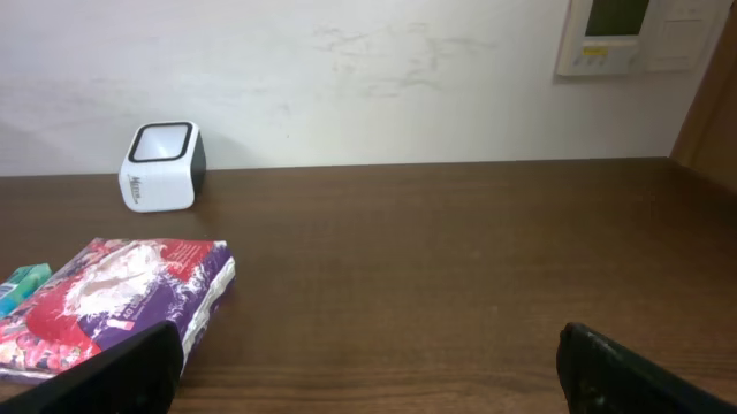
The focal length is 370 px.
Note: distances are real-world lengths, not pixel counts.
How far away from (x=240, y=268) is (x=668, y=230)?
50.5 cm

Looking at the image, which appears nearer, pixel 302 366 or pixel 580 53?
pixel 302 366

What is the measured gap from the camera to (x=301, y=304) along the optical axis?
34.7 cm

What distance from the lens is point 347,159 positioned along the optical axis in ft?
2.065

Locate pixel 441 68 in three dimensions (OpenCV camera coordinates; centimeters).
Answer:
(11.5, -20.7, 56.3)

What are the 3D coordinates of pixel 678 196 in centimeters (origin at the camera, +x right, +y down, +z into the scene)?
(44.7, -1.4, 52.7)

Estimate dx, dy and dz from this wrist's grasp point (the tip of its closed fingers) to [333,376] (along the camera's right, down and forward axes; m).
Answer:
(-0.024, 0.093, 0.184)

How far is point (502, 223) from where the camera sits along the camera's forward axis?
466mm

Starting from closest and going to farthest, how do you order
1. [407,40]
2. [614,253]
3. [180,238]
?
[614,253], [180,238], [407,40]

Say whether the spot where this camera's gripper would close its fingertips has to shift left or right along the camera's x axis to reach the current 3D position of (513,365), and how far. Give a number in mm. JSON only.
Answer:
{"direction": "right", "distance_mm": 114}

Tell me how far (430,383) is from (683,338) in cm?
21.9

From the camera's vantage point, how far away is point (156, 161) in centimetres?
48.8

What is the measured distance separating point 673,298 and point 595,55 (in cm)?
38.6

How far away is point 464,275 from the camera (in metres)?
0.379

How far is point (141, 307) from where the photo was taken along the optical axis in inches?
10.49

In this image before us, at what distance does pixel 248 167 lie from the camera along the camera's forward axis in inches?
24.73

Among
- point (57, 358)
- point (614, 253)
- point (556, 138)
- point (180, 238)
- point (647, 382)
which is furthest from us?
point (556, 138)

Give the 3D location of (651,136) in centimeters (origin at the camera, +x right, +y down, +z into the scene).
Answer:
(49.3, -12.0, 63.7)

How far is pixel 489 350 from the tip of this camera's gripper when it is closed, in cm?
24.1

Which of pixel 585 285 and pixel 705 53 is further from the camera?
pixel 705 53

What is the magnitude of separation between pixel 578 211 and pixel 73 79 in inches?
29.13

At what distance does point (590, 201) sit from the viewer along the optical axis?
0.512 metres

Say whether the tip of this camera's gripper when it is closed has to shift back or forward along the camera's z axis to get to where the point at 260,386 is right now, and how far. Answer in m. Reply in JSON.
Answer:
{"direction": "forward", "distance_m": 0.177}

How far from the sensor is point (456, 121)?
1.987 ft

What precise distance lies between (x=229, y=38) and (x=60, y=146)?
1.103 feet

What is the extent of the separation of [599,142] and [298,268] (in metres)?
0.559

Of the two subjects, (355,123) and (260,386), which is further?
(355,123)
